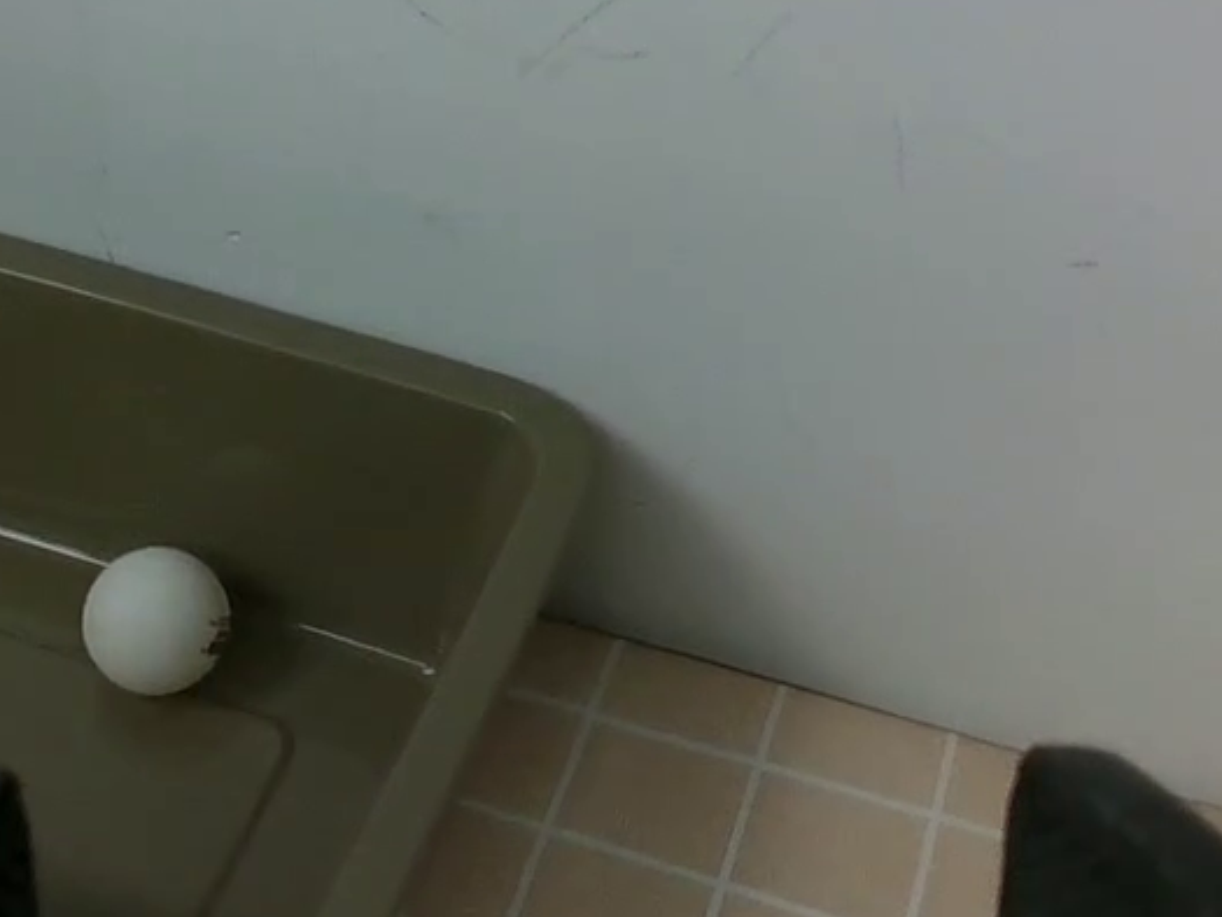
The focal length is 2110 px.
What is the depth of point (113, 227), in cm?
57.9
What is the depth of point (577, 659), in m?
0.604
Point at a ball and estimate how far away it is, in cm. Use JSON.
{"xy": [155, 596], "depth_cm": 56.9}
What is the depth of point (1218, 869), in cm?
9.9
